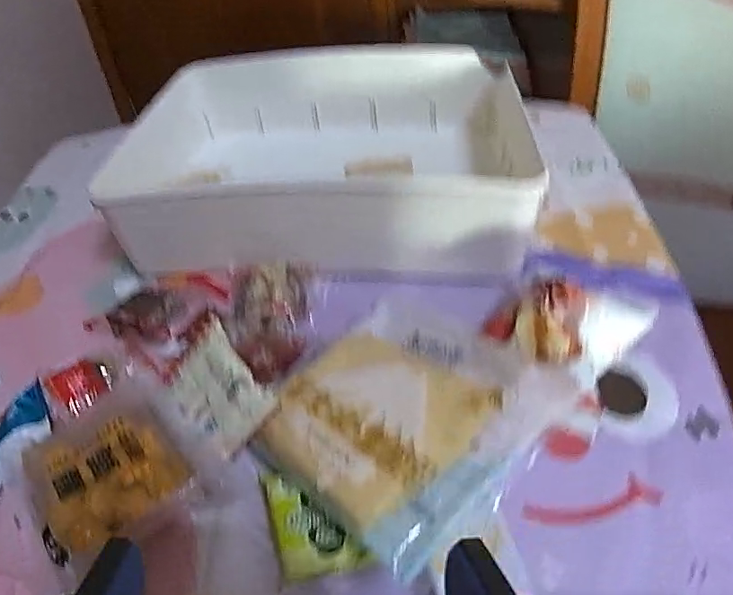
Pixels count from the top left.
Prompt: I want to know how far the spot at pixel (525, 548) is from the spot at pixel (703, 107). (Unit: inches)
Response: Roughly 41.0 inches in a straight line.

Prompt: Estimate the distance from the camera to the large cracker bag at (374, 432). (Unit: inches)
Don't guess: give "not visible" if it isn't shown.
Response: About 10.0 inches.

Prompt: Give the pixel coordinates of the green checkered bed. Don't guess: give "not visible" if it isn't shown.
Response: not visible

Prompt: Check which of the spot at pixel (65, 392) and the spot at pixel (360, 235) is farther from the camera.
Response: The spot at pixel (360, 235) is further away.

Prompt: Point to the green pack, then give the depth in inches. Don't guess: give "not visible" if it isn't shown.
Response: (311, 526), 9.7 inches

